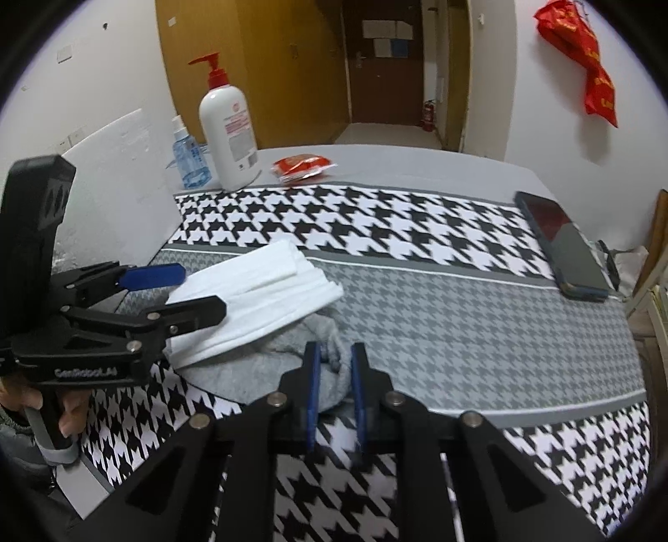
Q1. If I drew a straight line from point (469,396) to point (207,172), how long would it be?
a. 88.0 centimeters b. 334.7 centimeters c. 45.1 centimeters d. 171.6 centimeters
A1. c

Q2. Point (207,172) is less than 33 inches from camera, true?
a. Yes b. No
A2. a

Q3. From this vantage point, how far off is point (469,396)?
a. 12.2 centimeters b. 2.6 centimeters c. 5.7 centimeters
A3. a

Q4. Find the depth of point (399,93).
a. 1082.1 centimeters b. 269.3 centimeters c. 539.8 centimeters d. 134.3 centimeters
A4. b

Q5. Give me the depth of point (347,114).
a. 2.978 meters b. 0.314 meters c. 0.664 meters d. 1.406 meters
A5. a

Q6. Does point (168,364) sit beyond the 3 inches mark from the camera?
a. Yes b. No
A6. a

